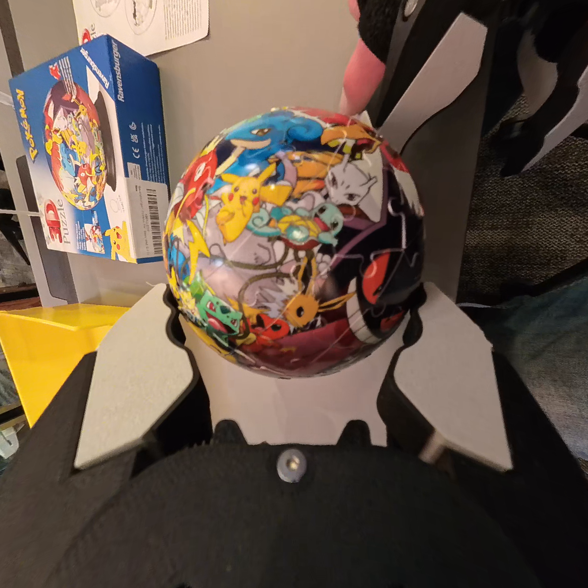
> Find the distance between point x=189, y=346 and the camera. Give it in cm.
Roughly 32.1 cm.
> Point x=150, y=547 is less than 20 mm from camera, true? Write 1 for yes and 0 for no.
0
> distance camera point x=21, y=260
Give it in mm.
Roughly 2427 mm.
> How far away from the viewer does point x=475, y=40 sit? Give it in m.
Roughly 0.084 m.
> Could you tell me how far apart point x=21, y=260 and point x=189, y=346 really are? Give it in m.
Roughly 3.326 m.
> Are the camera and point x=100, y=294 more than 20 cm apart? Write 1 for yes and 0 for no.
1
